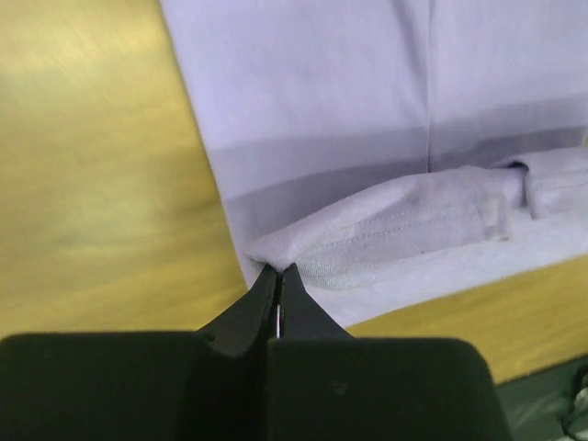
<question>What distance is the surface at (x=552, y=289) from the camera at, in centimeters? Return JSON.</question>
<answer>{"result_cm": 30}</answer>
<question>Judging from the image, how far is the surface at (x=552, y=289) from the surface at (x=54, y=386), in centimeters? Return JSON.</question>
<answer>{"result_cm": 36}</answer>
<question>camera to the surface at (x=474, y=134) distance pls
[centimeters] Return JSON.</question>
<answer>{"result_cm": 21}</answer>
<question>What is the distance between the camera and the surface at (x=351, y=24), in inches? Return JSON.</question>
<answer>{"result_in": 7}</answer>
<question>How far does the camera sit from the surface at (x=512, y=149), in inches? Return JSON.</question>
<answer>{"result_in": 9}</answer>
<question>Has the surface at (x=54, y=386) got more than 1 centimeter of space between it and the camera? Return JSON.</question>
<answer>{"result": true}</answer>
